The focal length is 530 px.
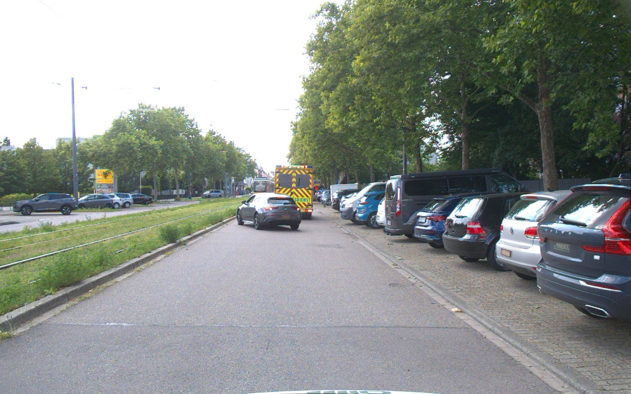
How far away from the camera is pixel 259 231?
2055 centimetres

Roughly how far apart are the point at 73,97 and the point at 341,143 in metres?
28.6

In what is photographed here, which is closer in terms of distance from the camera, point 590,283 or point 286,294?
point 590,283

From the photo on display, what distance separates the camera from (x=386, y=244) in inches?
626

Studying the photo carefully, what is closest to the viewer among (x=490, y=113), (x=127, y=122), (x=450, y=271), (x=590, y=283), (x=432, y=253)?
(x=590, y=283)

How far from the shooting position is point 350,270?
10745mm

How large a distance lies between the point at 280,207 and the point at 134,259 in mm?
10299

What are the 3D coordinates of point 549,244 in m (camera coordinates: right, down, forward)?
(2.65, 0.56, 6.13)

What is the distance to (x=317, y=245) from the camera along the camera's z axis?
15709mm

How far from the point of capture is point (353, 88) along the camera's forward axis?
2024cm

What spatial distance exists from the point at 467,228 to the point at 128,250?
7.61 meters

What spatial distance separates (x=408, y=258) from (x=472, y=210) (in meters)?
1.88

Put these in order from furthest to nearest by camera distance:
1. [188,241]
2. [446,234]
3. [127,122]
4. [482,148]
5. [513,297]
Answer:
[127,122] > [482,148] > [188,241] > [446,234] > [513,297]

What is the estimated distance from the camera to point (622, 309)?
4.91 m

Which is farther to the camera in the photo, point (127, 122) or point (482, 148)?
point (127, 122)

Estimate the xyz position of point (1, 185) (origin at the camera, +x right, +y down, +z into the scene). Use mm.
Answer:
(-27589, -673, 45797)

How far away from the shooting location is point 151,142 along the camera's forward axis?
60016 millimetres

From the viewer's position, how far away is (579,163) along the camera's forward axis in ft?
87.6

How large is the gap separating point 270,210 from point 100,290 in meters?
13.1

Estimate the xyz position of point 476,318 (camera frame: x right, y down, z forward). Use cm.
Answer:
(198, 152, 676)

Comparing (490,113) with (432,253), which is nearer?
(432,253)

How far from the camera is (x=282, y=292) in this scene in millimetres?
8213

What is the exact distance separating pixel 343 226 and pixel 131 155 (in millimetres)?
37866
